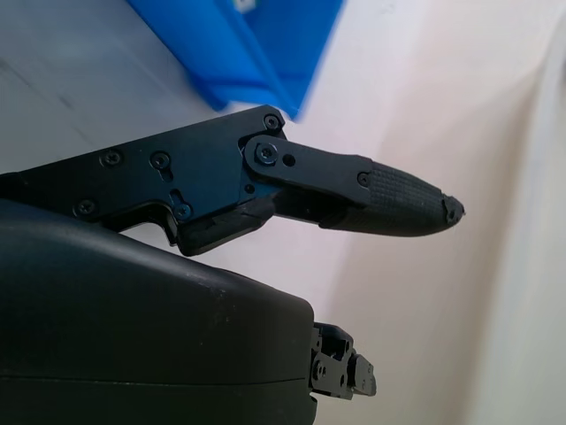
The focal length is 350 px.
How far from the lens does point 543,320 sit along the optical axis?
0.53 meters

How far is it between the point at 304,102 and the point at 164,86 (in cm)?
9.3

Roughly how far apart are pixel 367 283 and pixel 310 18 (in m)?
0.44

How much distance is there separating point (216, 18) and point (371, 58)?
406 mm

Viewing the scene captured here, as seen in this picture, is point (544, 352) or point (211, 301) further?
point (544, 352)

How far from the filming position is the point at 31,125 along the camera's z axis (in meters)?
0.17

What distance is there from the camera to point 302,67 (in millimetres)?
246

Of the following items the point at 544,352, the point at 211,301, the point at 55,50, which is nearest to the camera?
the point at 211,301

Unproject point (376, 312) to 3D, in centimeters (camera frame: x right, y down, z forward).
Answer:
(14.2, 16.3, 57.5)

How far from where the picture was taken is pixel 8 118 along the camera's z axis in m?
0.16

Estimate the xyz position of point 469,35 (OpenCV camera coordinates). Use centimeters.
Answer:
(36.2, -35.9, 69.7)

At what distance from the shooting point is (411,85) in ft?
2.26

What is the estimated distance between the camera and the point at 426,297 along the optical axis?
566mm

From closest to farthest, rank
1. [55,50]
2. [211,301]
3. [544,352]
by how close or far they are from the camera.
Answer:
[211,301], [55,50], [544,352]

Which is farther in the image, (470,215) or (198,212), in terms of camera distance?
(470,215)

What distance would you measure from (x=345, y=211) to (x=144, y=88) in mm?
176

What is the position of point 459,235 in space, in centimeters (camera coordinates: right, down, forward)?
(28.7, 3.7, 58.8)

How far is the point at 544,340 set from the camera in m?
0.52

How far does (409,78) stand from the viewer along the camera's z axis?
69.5 cm

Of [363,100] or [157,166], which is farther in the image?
[363,100]

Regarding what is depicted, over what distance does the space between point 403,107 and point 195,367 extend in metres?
0.70

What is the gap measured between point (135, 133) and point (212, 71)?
0.06 m

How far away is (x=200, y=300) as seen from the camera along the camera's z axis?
0.07 meters
